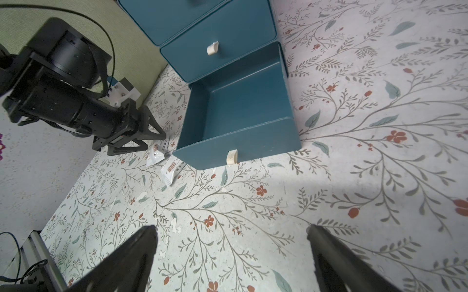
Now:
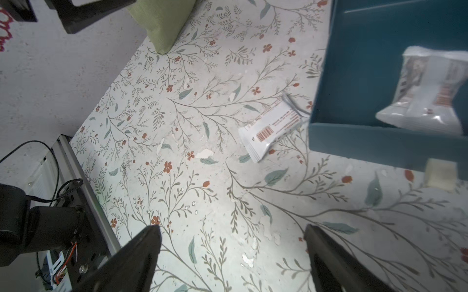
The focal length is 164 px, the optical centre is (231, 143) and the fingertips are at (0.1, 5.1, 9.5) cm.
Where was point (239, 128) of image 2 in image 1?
[161, 169]
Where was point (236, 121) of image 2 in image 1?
[161, 166]
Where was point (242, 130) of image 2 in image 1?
[162, 170]
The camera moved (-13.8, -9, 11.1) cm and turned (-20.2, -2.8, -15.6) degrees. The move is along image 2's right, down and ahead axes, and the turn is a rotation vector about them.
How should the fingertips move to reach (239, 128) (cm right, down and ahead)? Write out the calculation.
Same point in image 1: (161, 169)
Lens distortion: small
Without the rotation = (161, 169) rotated by (20.2, 2.8, 15.6) degrees = (172, 92)
Disparity in x = 172 - 239 = -67 px
Pixels from centre = 172 - 231 = -59 px
Depth = (focal length · move right - pixels from centre · move ahead) / disparity = (164 · (-13.8) - (-59) · 11.1) / (-67) = (-2263.2 - (-654.9)) / (-67) = -1608.3 / (-67) = 24.0 cm
Right of the camera ≈ 1.2 cm
Down from the camera ≈ -2.0 cm
Offset = (right, down, depth) - fingertips = (1.2, -2.0, 24.0) - (0.1, 5.1, 9.5) = (1.1, -7.1, 14.5) cm
Between the fingers? no
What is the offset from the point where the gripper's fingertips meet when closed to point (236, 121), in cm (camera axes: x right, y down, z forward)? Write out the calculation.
Same point in image 1: (161, 166)
Lens distortion: small
Without the rotation = (161, 166) rotated by (20.2, 2.8, 15.6) degrees = (172, 89)
Disparity in x = 172 - 236 = -64 px
Pixels from centre = 172 - 231 = -59 px
Depth = (focal length · move right - pixels from centre · move ahead) / disparity = (164 · (-13.8) - (-59) · 11.1) / (-64) = (-2263.2 - (-654.9)) / (-64) = -1608.3 / (-64) = 25.1 cm
Right of the camera ≈ 0.7 cm
Down from the camera ≈ -3.1 cm
Offset = (right, down, depth) - fingertips = (0.7, -3.1, 25.1) - (0.1, 5.1, 9.5) = (0.6, -8.2, 15.6) cm
Between the fingers? no
